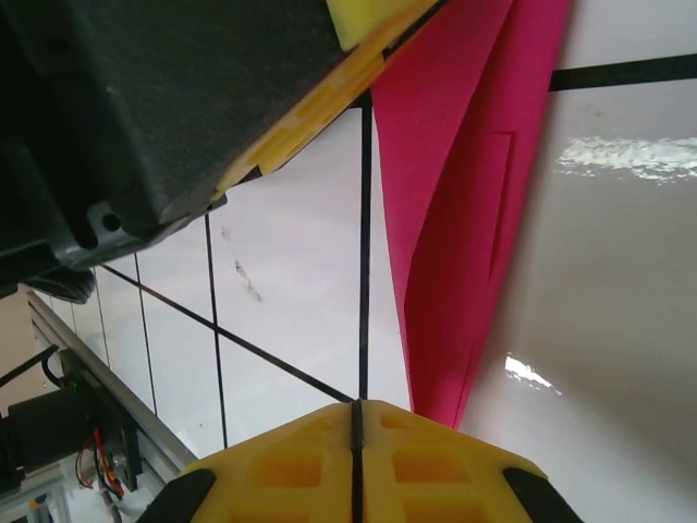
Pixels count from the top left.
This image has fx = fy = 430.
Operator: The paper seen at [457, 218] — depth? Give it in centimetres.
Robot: 10.6 centimetres.
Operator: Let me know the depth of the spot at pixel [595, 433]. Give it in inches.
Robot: 3.8 inches.
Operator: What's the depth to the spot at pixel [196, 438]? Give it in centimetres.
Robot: 26.2 centimetres.
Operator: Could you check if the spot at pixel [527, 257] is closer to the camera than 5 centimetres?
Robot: No.
